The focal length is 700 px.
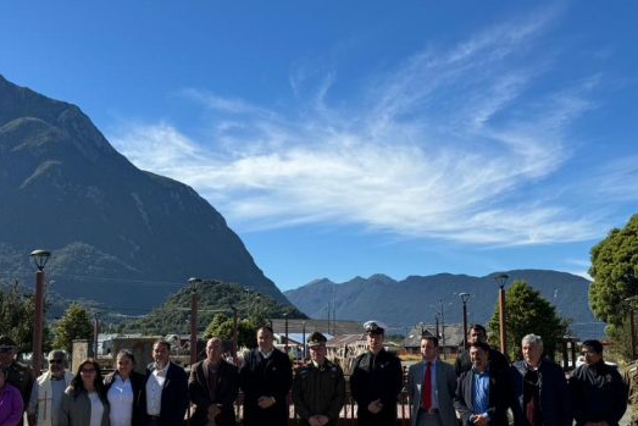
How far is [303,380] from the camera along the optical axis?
775cm

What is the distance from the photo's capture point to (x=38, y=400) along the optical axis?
780cm

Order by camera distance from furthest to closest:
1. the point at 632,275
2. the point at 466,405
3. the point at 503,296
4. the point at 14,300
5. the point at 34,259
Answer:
the point at 632,275, the point at 14,300, the point at 503,296, the point at 34,259, the point at 466,405

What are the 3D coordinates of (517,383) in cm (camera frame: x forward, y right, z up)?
(733, 210, -181)

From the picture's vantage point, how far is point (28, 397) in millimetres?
8044

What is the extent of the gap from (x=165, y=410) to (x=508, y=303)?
42.3m

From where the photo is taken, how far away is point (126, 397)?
25.1 ft

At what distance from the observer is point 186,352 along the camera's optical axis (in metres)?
42.7

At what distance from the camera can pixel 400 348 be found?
201 ft

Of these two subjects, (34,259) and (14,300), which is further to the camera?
(14,300)

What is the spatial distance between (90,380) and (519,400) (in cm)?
465

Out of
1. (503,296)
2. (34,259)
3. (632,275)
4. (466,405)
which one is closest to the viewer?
(466,405)

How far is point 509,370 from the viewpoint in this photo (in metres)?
7.37

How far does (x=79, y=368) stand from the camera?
7.81 m

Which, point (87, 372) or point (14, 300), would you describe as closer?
point (87, 372)

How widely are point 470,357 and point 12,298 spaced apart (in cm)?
4162

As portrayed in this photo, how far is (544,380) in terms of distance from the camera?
717 centimetres

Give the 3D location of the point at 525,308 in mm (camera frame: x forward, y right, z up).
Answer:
(46375, 13693, -6362)

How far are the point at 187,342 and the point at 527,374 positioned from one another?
55.7 metres

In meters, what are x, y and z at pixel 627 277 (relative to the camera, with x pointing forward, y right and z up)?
(54.79, 24.16, -5.11)

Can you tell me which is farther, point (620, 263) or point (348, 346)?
point (620, 263)

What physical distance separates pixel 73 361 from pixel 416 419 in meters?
21.2

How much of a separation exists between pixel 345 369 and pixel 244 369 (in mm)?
13622
